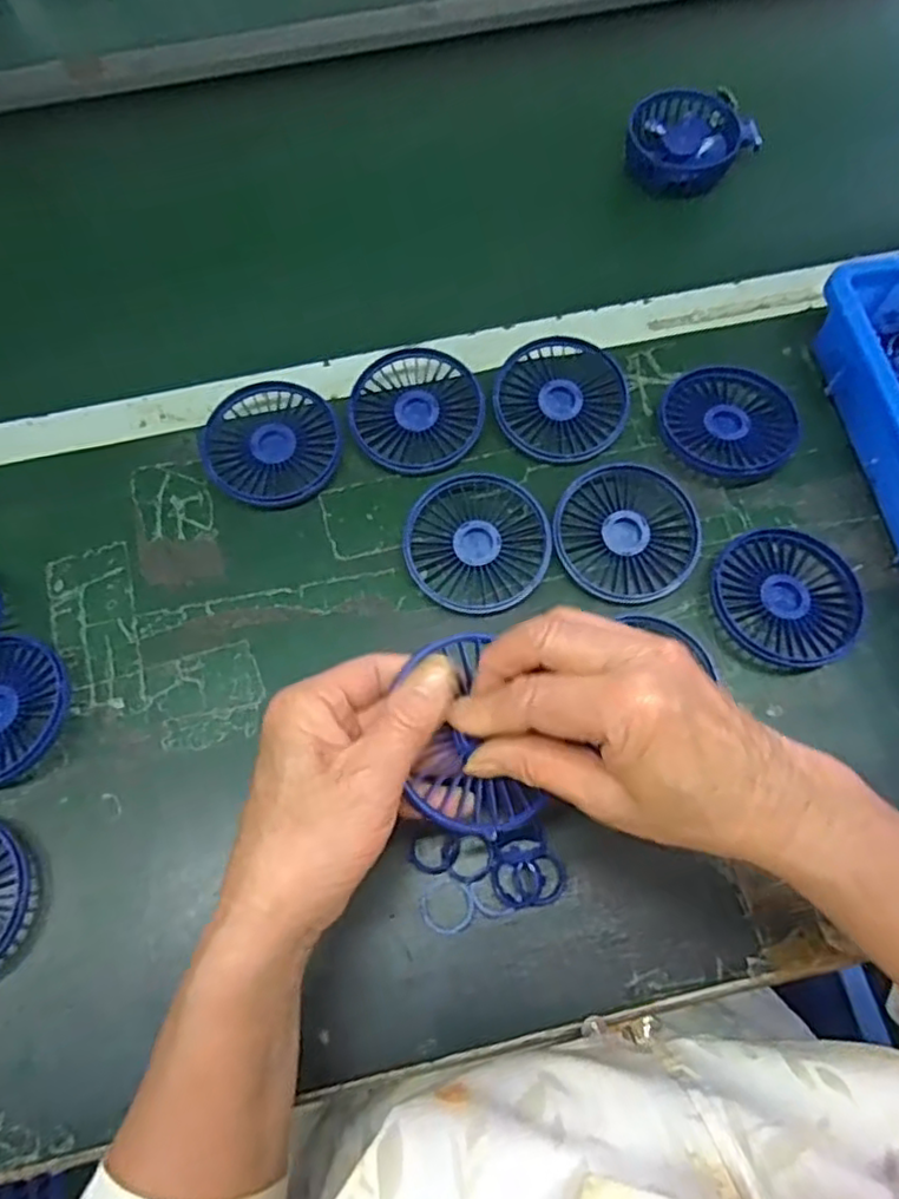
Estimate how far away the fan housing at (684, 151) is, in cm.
59.2
